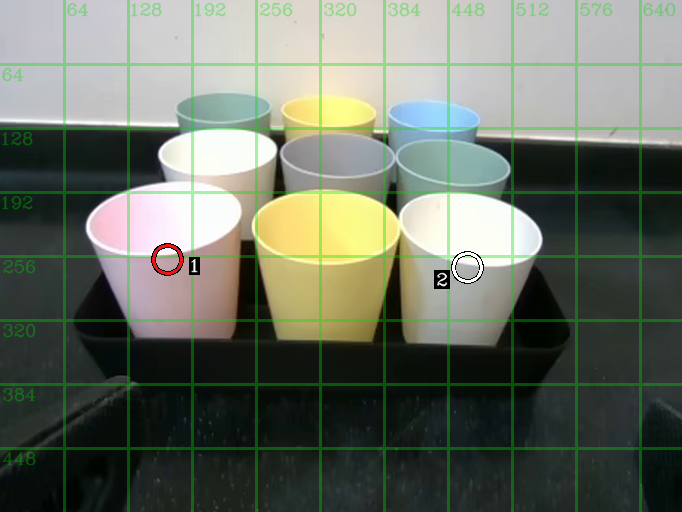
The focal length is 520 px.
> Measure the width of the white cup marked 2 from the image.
6.5 cm
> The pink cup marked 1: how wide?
6.9 cm
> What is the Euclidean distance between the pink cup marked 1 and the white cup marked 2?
14.0 cm
